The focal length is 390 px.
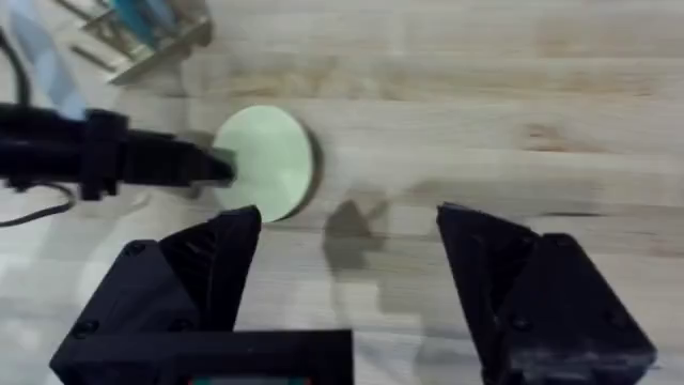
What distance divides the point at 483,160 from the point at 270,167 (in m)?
0.21

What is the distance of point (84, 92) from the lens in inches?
16.78

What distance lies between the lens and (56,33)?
43.5 centimetres

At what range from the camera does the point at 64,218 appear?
42.0 cm

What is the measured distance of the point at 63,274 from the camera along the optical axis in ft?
1.37

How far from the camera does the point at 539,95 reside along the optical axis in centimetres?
37.1

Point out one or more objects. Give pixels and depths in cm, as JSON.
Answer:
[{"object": "plate", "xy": [267, 160], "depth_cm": 39.3}]

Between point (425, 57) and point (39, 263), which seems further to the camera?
point (39, 263)

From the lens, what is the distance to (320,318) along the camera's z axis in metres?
0.38

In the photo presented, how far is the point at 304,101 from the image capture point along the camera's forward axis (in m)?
0.40

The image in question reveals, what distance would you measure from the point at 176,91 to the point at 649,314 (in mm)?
500

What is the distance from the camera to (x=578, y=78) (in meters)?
0.37

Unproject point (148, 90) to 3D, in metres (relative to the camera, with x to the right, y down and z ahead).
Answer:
(-0.212, -0.103, 0.418)

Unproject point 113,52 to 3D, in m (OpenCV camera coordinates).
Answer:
(-0.254, -0.146, 0.426)

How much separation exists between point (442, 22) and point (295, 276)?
290mm

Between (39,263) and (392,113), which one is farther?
(39,263)

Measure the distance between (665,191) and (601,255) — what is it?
0.263 feet

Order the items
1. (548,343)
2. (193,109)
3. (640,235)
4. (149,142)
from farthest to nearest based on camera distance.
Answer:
(193,109), (640,235), (149,142), (548,343)
